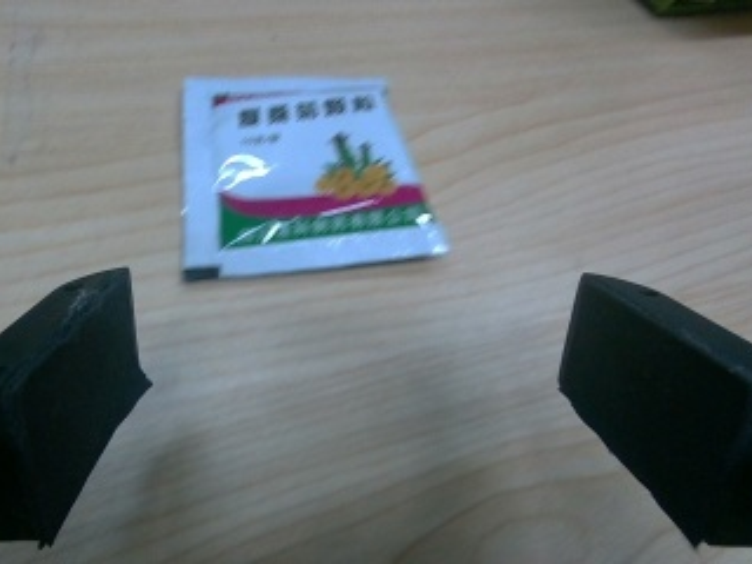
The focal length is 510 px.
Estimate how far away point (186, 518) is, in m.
0.104
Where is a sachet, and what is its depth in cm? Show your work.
Pixel: (304, 177)
Endpoints: (184, 179), (419, 179)
Span in the image = 419 - 184 = 235 px
True span ≈ 6.9 cm
Distance = focal length * true span / span in the image = 510 * 6.9 / 235 = 15.0 cm
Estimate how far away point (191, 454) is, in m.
0.111
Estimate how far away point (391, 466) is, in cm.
11.1
